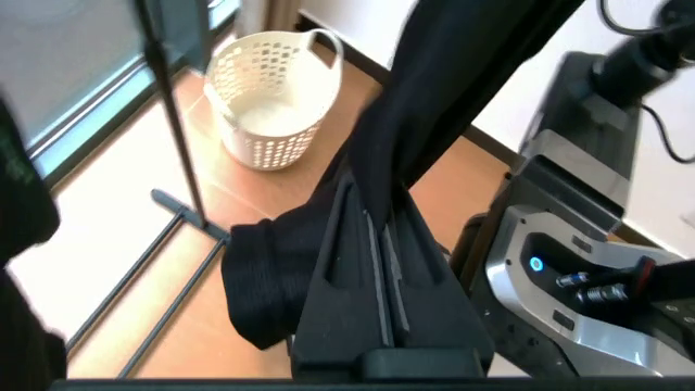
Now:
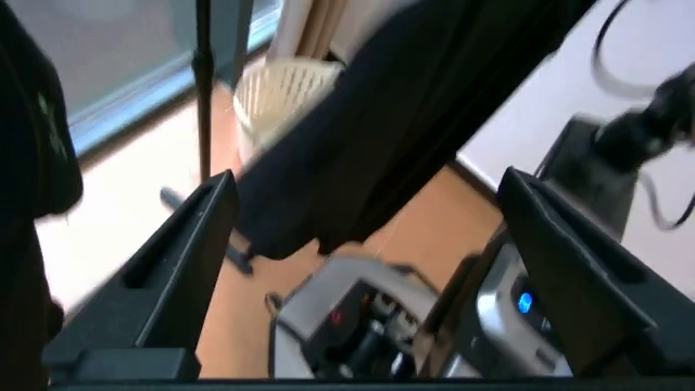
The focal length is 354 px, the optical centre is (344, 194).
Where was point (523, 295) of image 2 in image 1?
[534, 256]
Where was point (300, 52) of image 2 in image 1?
[267, 23]
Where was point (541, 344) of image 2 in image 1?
[557, 305]
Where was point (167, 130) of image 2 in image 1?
[144, 129]
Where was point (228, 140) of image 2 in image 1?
[209, 130]
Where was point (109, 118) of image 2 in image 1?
[80, 127]
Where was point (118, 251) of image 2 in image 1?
[119, 261]
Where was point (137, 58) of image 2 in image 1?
[95, 57]
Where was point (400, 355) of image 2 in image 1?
hidden
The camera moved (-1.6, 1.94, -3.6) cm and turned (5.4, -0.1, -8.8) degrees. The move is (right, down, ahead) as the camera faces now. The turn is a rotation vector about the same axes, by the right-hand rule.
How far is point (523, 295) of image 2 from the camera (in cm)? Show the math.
Same point in image 1: (534, 256)
Lens distortion: small
Without the rotation = (534, 256) rotated by (-5.4, 0.1, 8.8) degrees = (525, 320)
Disparity in y = 320 - 295 = 25 px
Pixels from centre = 320 - 194 = 126 px
Depth = (focal length · move down - pixels from centre · move ahead) / disparity = (354 · 1.94 - 126 · (-3.6)) / 25 = (686.76 - (-453.6)) / 25 = 1140.36 / 25 = 45.6 cm
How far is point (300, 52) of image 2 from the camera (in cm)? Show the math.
Same point in image 1: (267, 23)
Lens distortion: small
Without the rotation = (267, 23) rotated by (-5.4, 0.1, 8.8) degrees = (294, 53)
Disparity in x = 294 - 300 = -6 px, too small to triangulate
Depth ≈ 138.4 cm
